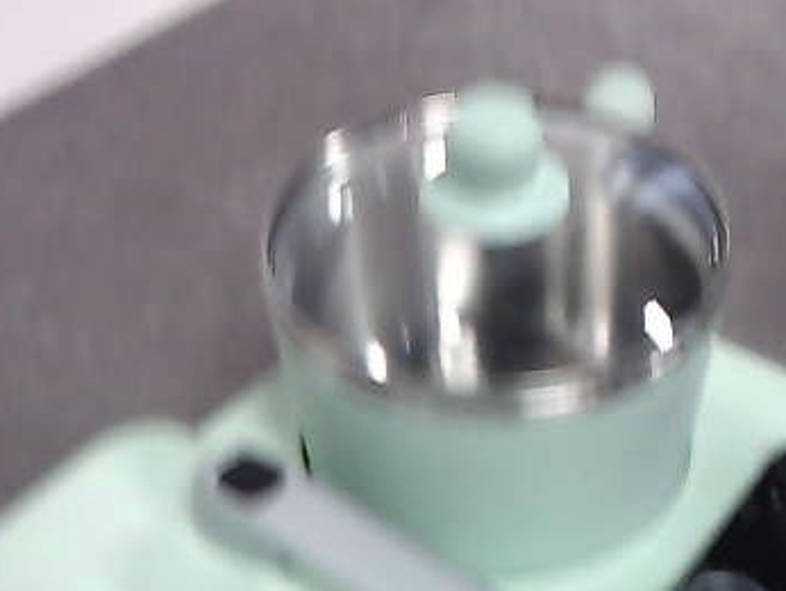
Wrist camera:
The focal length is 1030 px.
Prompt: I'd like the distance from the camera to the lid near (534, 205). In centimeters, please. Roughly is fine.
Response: roughly 33 centimeters

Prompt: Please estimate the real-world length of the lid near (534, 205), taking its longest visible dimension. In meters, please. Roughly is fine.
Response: roughly 0.15 meters

